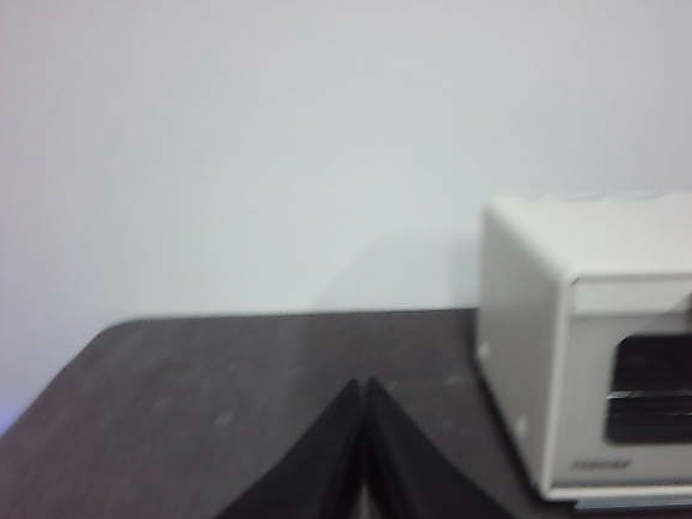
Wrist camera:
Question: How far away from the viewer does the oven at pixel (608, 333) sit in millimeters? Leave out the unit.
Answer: 347

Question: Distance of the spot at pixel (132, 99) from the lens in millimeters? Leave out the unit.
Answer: 687

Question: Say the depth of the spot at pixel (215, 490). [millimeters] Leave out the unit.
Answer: 456

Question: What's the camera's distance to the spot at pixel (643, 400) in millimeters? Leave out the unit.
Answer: 367

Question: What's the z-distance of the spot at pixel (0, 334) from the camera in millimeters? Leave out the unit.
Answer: 789

